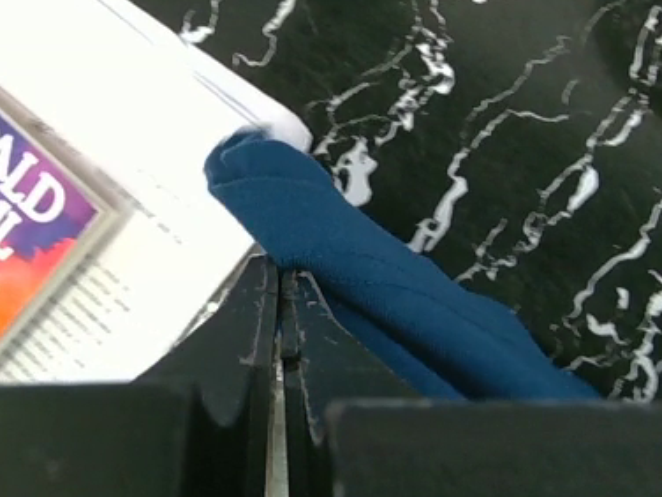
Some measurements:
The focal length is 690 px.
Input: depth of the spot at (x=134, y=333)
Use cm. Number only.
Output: 38.9
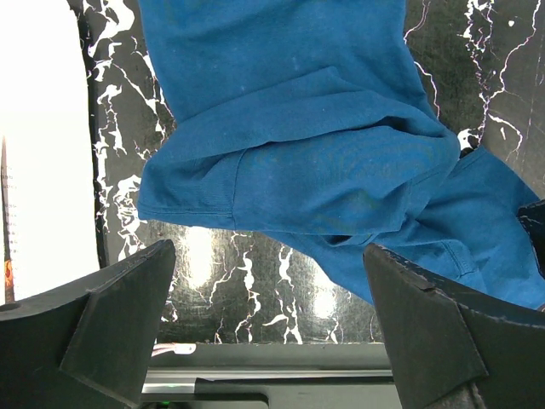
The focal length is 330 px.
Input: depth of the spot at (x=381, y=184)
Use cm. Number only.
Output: 23.4
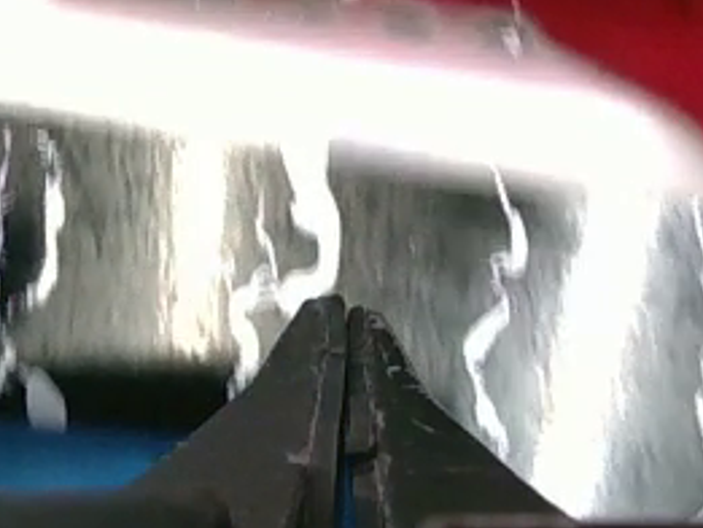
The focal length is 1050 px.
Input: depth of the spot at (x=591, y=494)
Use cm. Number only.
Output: 21.3
